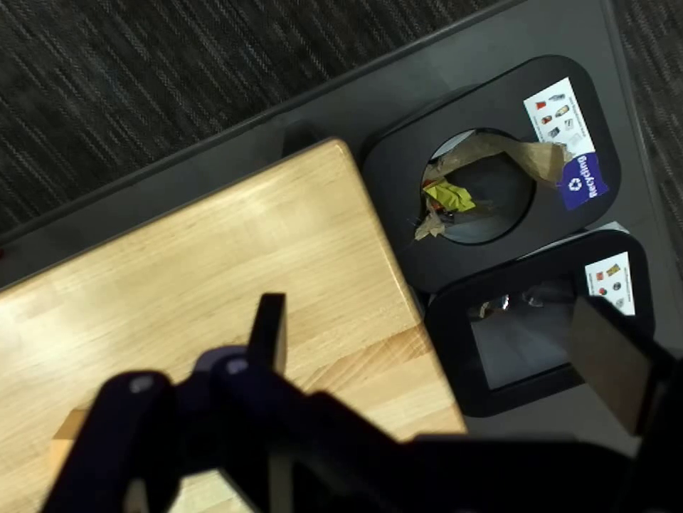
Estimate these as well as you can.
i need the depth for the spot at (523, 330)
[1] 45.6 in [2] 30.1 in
1
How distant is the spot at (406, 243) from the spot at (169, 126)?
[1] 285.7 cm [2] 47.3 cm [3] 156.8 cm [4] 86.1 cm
4
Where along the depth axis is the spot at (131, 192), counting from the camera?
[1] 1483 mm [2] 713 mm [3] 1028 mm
1
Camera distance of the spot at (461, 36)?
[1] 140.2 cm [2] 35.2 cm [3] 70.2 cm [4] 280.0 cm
1
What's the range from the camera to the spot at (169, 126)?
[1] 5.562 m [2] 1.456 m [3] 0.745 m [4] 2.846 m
2
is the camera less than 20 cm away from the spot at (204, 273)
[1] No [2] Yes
1
